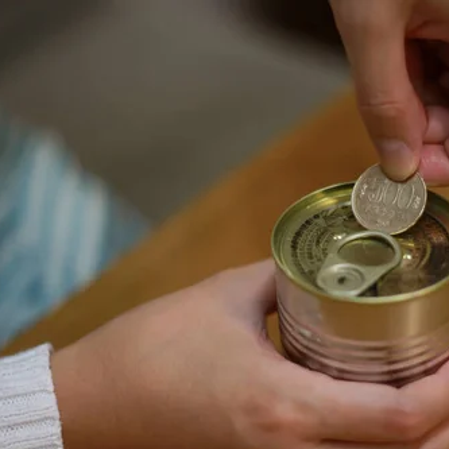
depth to the gold can lid @ (340,224): 543 millimetres
the silver coin @ (387,201) camera distance: 553 millimetres
the metal can rim @ (371,298) distance from lens: 490 millimetres
camera range to the tin can @ (371,290): 510 millimetres
the spot at (41,390) depth estimate: 569 millimetres
